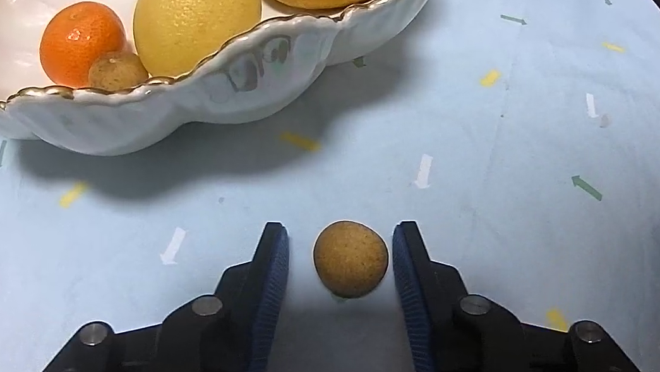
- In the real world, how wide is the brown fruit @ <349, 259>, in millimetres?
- around 24mm
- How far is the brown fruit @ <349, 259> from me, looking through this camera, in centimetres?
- around 10.6cm
